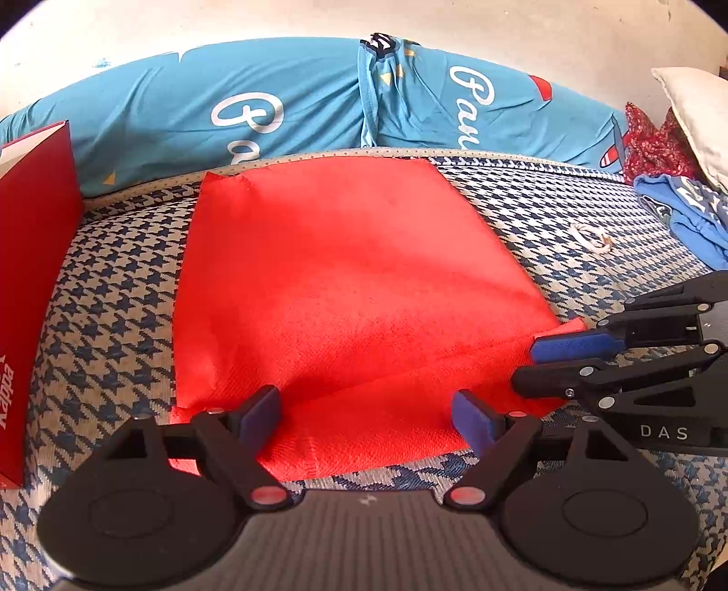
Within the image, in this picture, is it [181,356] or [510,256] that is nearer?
[181,356]

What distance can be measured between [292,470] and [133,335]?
5.45 inches

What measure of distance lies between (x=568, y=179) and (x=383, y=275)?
46.4cm

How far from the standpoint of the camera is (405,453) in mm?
142

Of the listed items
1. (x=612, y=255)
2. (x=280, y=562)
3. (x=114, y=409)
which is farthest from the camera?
(x=612, y=255)

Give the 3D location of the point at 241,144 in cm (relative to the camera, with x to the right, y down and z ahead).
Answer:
(-14.3, -19.7, 33.4)

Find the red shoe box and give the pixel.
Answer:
(36, 272)

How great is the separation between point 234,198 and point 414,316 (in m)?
0.174

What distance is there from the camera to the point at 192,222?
0.227m

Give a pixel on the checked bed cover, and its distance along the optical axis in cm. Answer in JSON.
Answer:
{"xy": [113, 296], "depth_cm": 20.1}

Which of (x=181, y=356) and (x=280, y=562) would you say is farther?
(x=181, y=356)

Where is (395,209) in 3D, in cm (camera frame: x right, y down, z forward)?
(2.3, -8.7, 26.7)

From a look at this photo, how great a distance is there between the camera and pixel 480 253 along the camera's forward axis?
236mm

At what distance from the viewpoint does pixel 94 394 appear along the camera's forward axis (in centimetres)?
14.6

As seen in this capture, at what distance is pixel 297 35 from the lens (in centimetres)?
33.5

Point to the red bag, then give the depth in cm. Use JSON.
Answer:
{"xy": [355, 272], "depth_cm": 21.3}

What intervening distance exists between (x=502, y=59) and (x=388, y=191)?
434mm

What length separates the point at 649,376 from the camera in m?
0.100

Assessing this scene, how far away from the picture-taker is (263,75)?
306mm

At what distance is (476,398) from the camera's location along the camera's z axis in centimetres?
13.4

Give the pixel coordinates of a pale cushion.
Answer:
(696, 113)

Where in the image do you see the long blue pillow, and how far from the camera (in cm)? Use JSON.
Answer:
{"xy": [181, 105], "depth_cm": 28.4}
